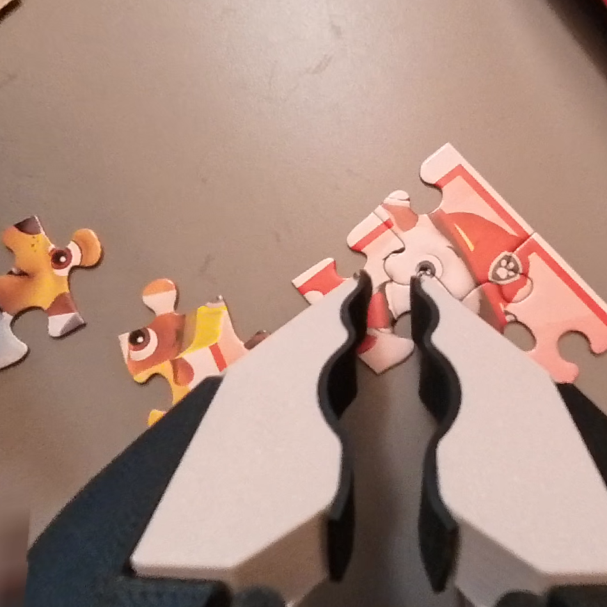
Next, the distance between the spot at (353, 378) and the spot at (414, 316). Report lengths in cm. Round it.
about 3cm
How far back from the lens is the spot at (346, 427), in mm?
about 151mm
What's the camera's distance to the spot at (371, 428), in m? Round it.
about 0.15m
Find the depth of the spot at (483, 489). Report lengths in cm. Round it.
about 7cm
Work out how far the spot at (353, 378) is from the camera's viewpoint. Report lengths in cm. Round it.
about 11cm
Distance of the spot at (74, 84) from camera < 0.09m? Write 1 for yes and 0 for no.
0
